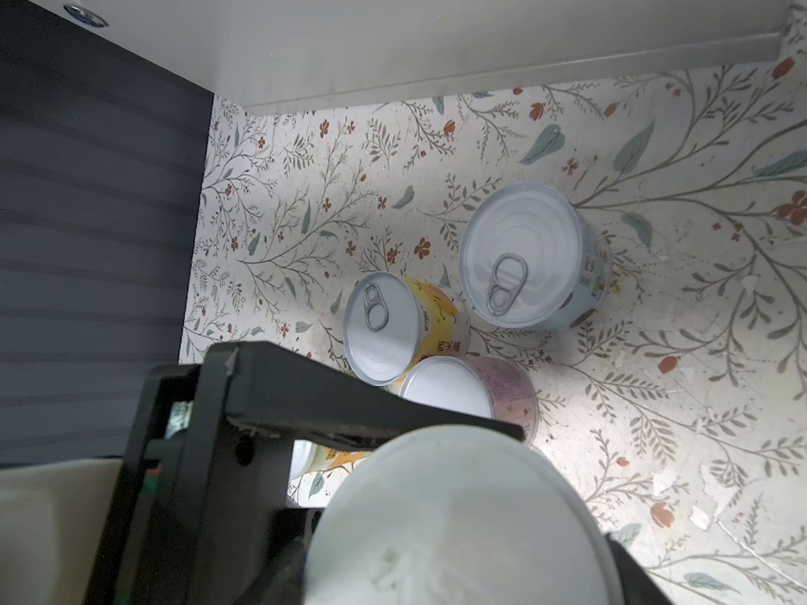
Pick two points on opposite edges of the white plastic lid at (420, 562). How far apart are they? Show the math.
True size ≈ 6.2 cm
Edge pixels: (306, 562), (613, 562)
Size in the image = 613 - 306 = 307 px
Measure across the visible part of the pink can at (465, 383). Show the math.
True size ≈ 8.3 cm
Edge pixels: (417, 365), (536, 410)
Size in the image = √((536 - 417)² + (410 - 365)²) = 127 px
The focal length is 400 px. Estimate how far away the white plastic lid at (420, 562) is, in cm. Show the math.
Depth = focal length · true size / size in the image = 400 · 6.2 / 307 = 8.1 cm
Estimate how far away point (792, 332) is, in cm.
19.5
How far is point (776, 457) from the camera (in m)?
0.197
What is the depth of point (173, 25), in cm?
32.0
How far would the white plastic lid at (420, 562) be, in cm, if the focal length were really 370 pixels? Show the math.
Depth = focal length · true size / size in the image = 370 · 6.2 / 307 = 7.5 cm
